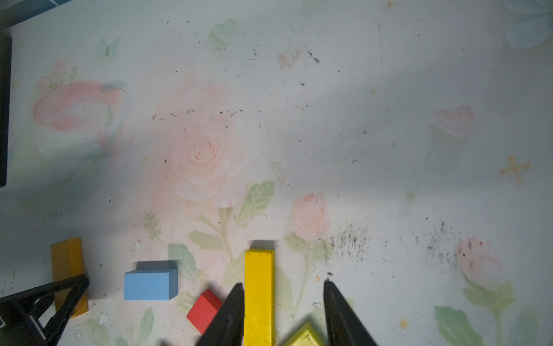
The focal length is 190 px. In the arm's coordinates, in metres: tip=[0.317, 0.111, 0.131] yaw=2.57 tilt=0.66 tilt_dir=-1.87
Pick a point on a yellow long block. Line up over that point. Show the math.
Yellow long block: at (259, 294)
Where the gripper would land: (300, 246)
Gap right in the picture ≈ -0.042 m
Gap up in the picture ≈ -0.042 m
Picture right, in the arm's axes = (cos(yaw), sin(yaw)) = (cos(2.57), sin(2.57)) = (-0.841, 0.541)
Picture up, in the arm's axes = (-sin(yaw), cos(yaw)) = (-0.541, -0.841)
Move = gap right * picture right + gap up * picture up = -0.042 * (-0.841, 0.541) + (-0.042) * (-0.541, -0.841) = (0.058, 0.013) m
Target = tip + move = (0.317, 0.111) + (0.058, 0.013) = (0.375, 0.124) m
Distance to move = sqrt(0.058^2 + 0.013^2) = 0.059 m
Lined up to begin with (within 0.02 m)? 0.059 >= 0.02, so no
